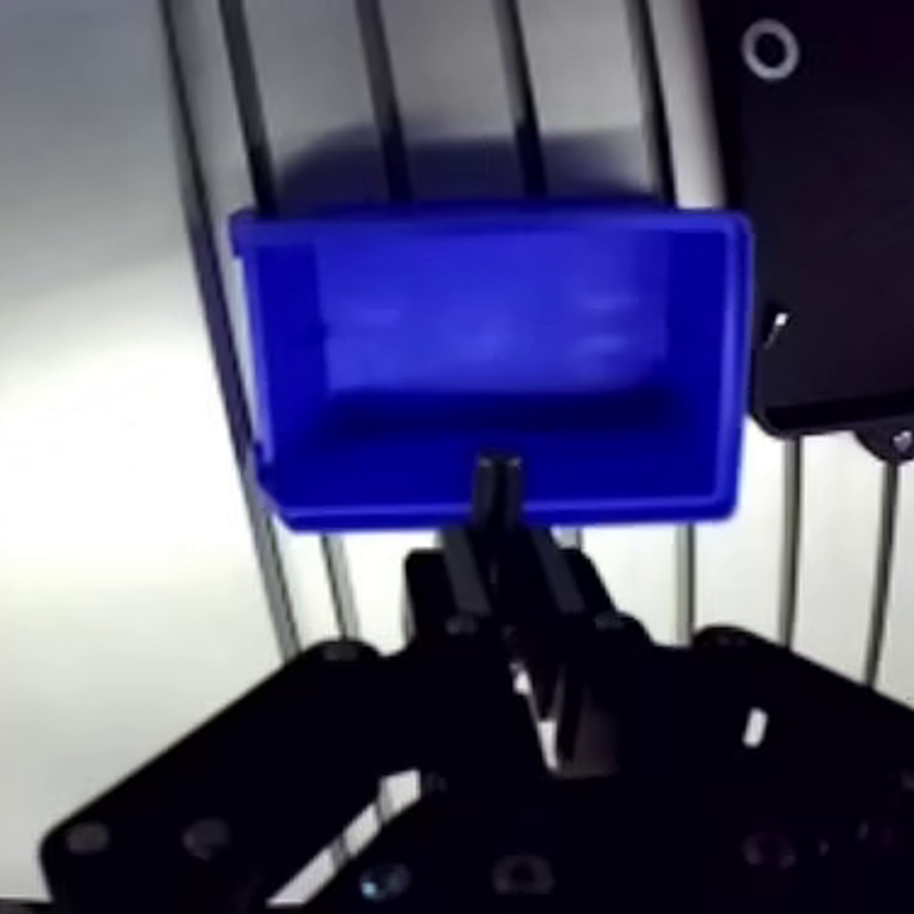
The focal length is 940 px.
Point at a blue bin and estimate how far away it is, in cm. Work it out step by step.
Position in the image: (642, 480)
Endpoints: (247, 372), (750, 360)
Apparent size = √((750 − 247)² + (372 − 360)²) = 503 px
Real size ≈ 17.2 cm
Depth = focal length × real size / apparent size = 940 × 17.2 / 503 = 32.1 cm
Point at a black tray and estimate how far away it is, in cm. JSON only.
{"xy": [883, 241], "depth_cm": 31.7}
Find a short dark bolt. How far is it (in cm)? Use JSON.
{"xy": [499, 480], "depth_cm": 17.3}
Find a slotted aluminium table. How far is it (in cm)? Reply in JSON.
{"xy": [742, 565], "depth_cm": 37.7}
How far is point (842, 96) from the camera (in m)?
0.299
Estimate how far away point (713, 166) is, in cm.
32.1
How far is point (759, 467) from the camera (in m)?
0.361
